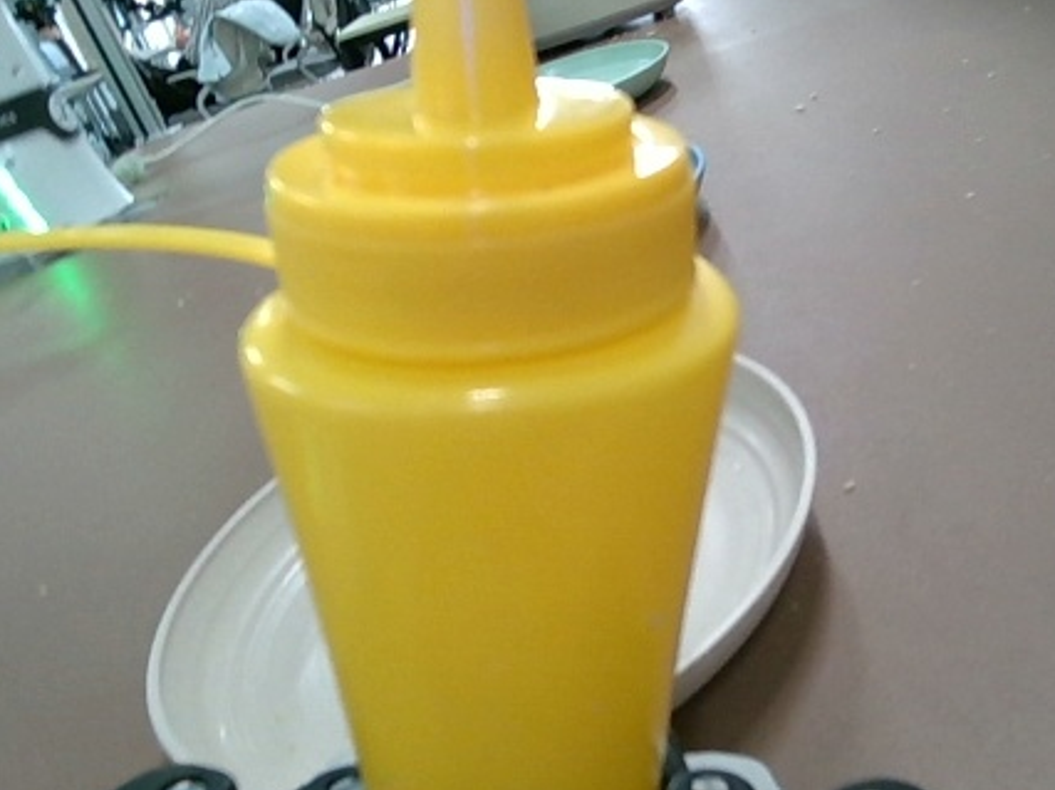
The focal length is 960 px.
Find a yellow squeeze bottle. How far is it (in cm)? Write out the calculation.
Location: (486, 360)
Opposite edges: (243, 335), (720, 411)
Size in the image = √((720 − 243)² + (411 − 335)²) = 483 px
Real size ≈ 4.4 cm
Depth = focal length × real size ÷ size in the image = 960 × 4.4 ÷ 483 = 8.7 cm
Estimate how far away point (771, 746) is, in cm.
21.1
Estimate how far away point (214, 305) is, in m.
0.635
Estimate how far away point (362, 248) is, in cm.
7.7
